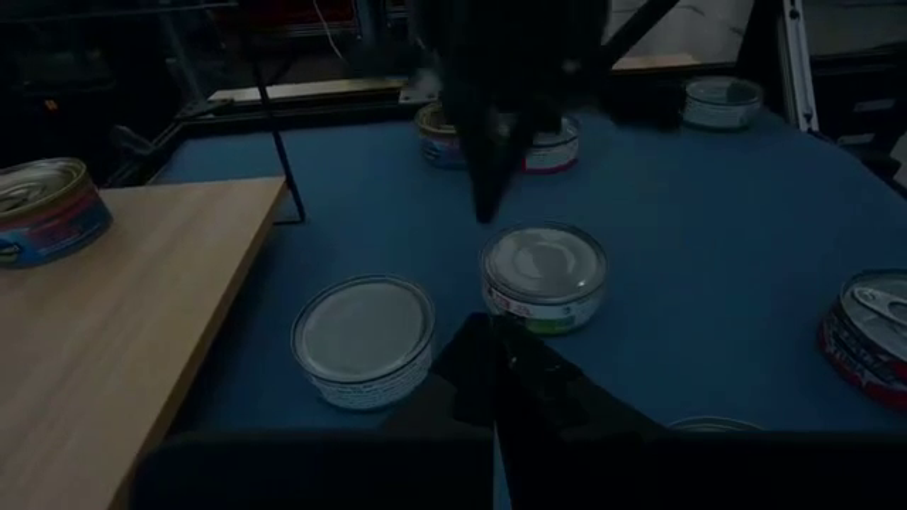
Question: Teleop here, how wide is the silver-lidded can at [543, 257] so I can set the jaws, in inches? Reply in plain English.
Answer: I'd put it at 3.0 inches.

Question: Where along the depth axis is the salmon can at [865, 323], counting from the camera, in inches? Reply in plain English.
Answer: Roughly 9.7 inches from the viewpoint.

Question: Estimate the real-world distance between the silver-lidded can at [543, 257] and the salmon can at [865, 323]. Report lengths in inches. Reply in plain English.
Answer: Best guess: 7.0 inches.

